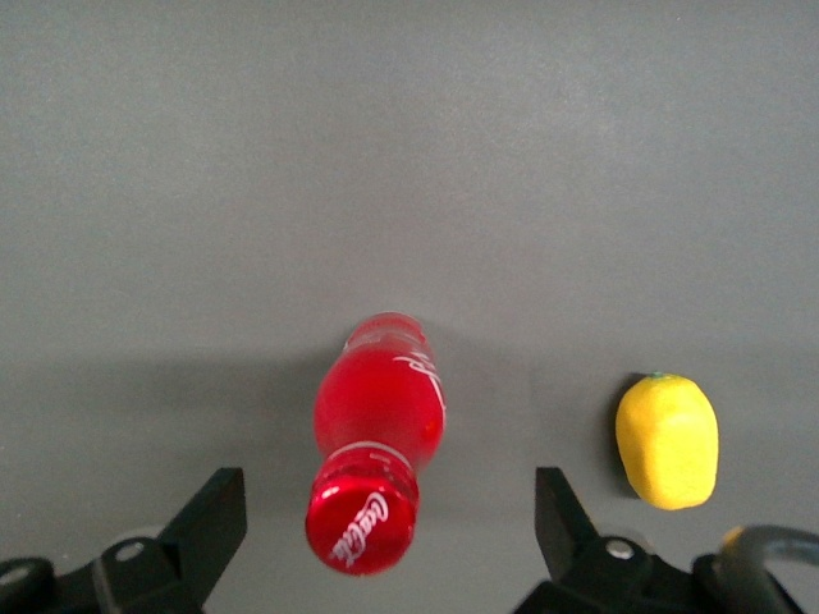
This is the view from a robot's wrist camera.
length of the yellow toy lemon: 7.7 cm
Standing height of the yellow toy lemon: 4.5 cm
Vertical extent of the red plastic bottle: 19.6 cm
